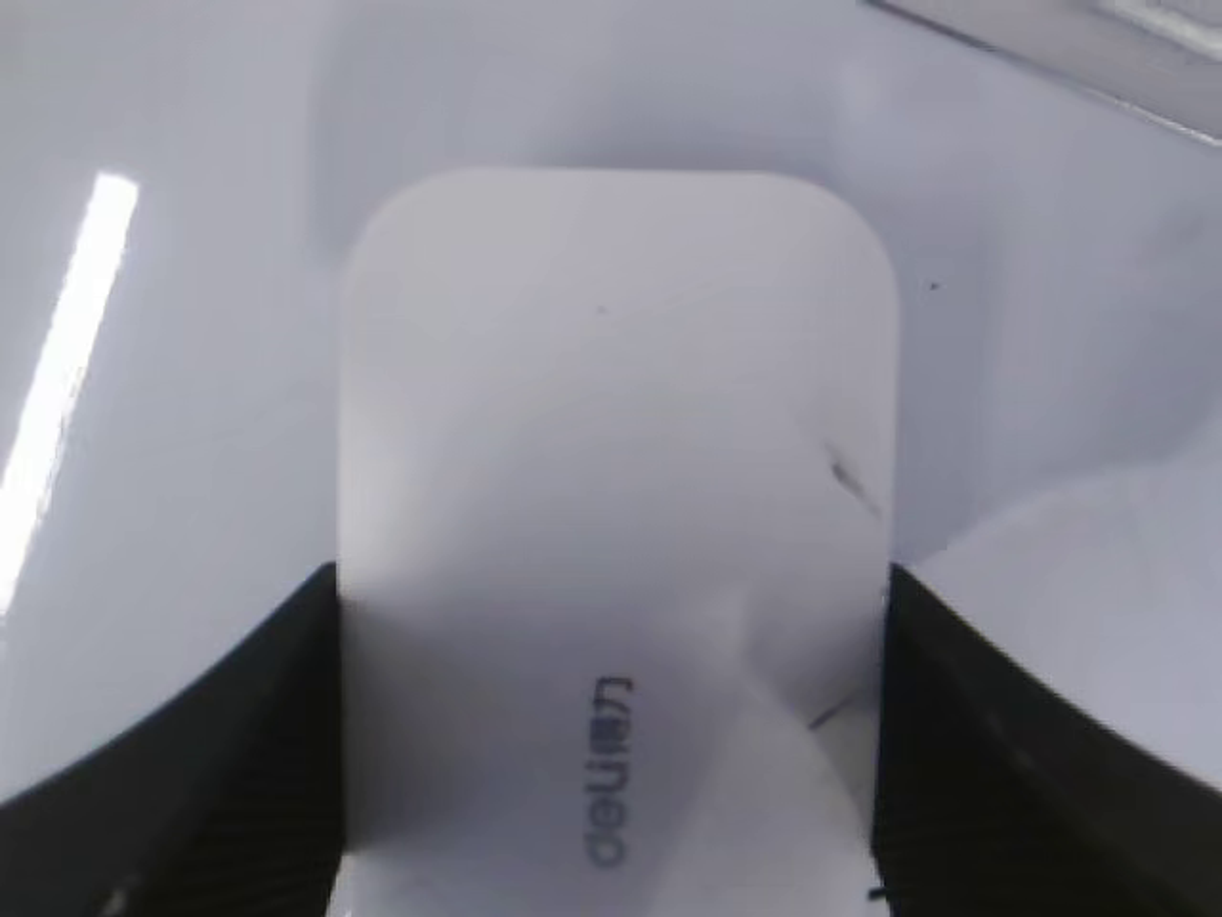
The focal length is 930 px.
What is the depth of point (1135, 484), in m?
0.144
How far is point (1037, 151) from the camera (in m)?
0.135
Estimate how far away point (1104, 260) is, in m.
0.138
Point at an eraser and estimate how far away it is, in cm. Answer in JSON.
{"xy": [613, 476], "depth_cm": 10.3}
